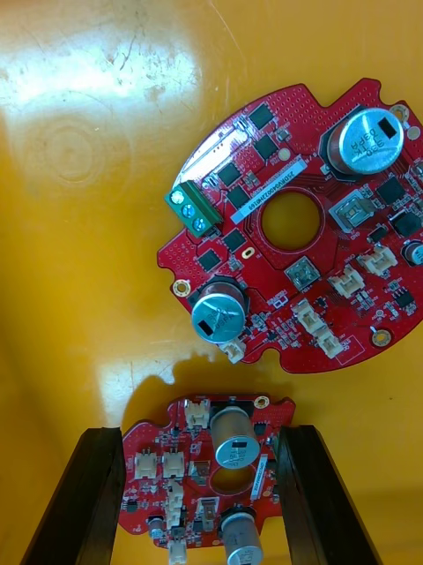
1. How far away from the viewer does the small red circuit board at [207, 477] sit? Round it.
14 cm
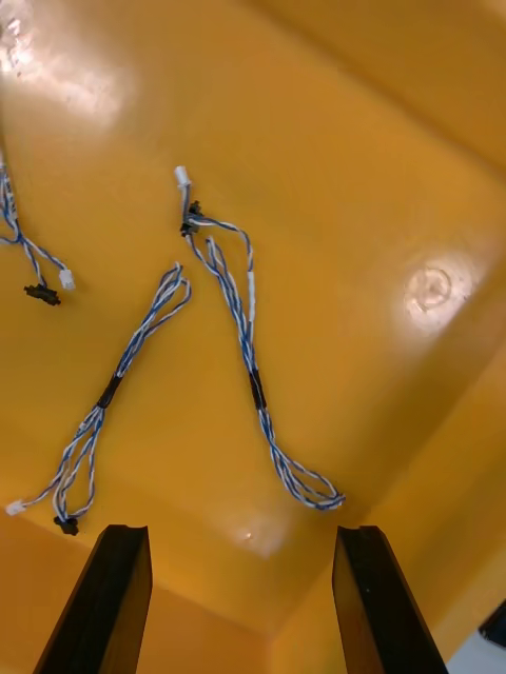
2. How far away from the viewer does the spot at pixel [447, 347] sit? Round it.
19 cm
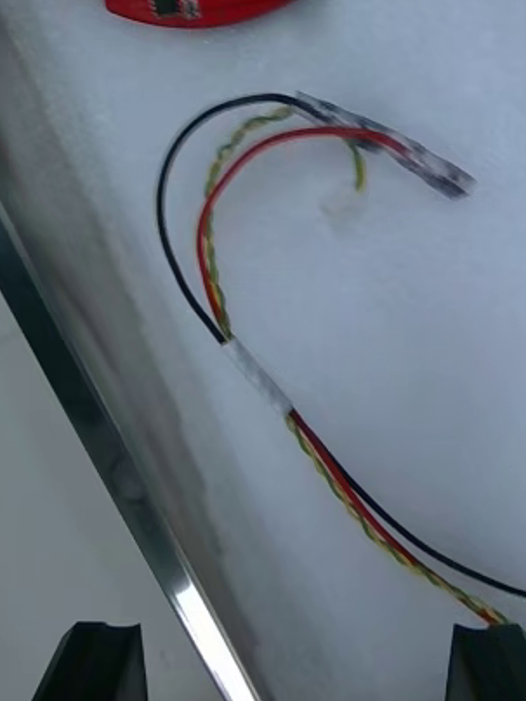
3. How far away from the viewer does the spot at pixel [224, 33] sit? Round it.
16 cm
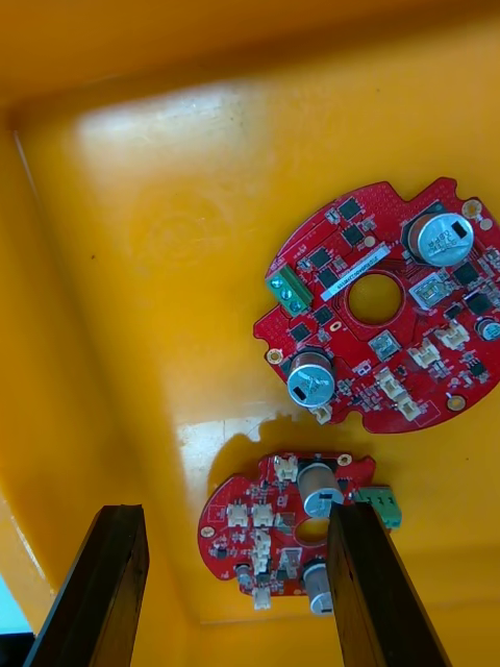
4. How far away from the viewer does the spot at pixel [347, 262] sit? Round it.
14 cm
